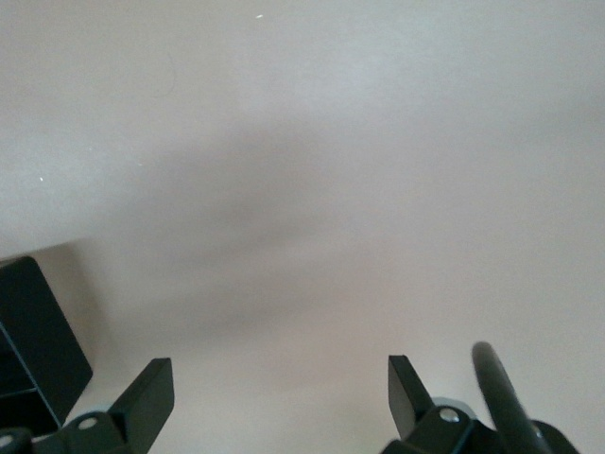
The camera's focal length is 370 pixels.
Input: What distance separates the point at 493,37 from the camera? (Unit: mm)
Output: 436 millimetres
Input: what is distance between the point at 564,99 and the box near 29,331
(Unit: mm)
Output: 753 millimetres
Input: Where along the depth axis is the point at 464,212, counting from the camera? (Unit: mm)
Output: 502 millimetres
Input: How far away does the point at 515,431 sit from the point where this was shot? (Unit: mm)
Output: 94 millimetres
Input: Give the depth of the box near 29,331 relative to the camera. (Unit: mm)
Output: 480 millimetres
Input: For the point at 448,353 and the point at 564,99, which is farther from the camera?
Output: the point at 448,353
